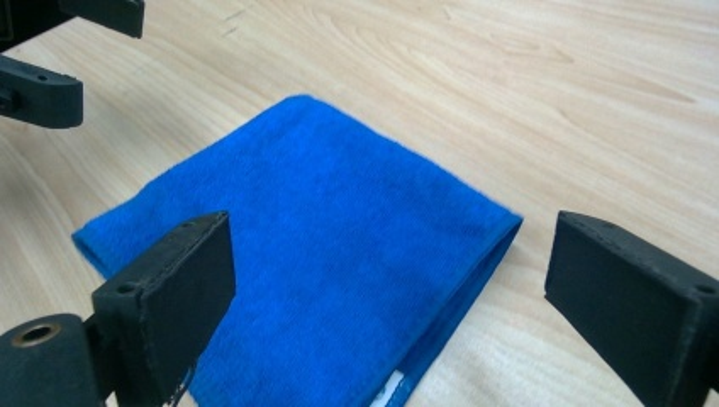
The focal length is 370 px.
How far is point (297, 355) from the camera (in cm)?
14.6
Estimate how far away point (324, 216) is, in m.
0.180
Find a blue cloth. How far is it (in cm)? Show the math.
Location: (370, 241)
Endpoints: (159, 177), (432, 359)
Span in the image = sqrt((432 - 159)^2 + (359 - 177)^2) = 328 px
True span: about 15.3 cm
Depth = focal length * true span / span in the image = 370 * 15.3 / 328 = 17.3 cm
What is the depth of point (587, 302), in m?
0.083
